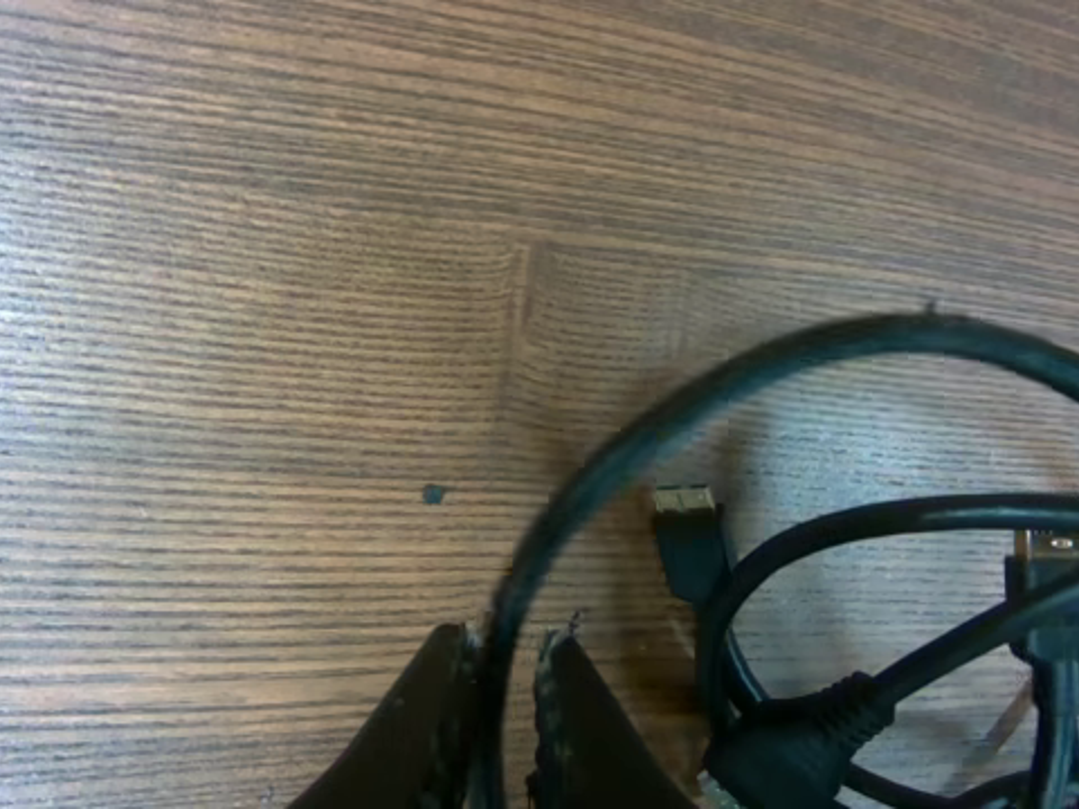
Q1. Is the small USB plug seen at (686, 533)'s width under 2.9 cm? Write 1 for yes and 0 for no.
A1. 1

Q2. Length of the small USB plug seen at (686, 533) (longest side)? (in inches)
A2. My estimate is 1.1 in.

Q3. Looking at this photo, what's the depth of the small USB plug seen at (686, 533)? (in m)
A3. Depth: 0.157 m.

